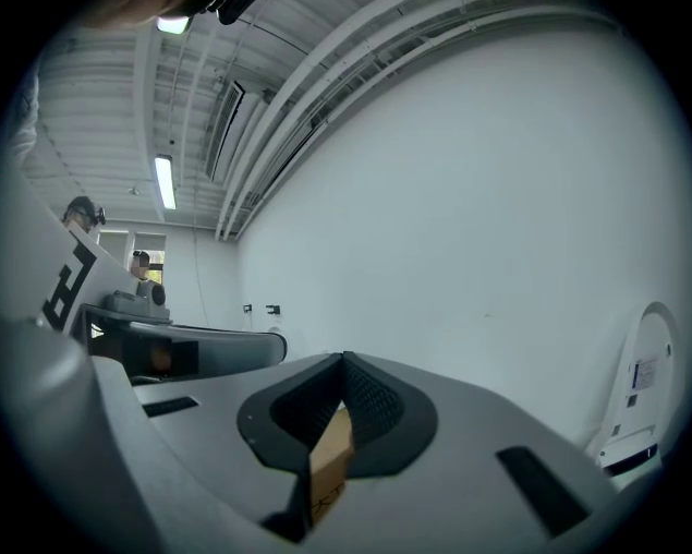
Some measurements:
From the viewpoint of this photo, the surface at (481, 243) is 0.50 m away.
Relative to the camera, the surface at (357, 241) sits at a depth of 0.92 m.
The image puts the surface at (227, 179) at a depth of 1.55 m.
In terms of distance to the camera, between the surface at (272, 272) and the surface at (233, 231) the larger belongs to the surface at (233, 231).
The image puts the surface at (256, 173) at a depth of 1.47 m.
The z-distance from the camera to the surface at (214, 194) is 2.09 m.
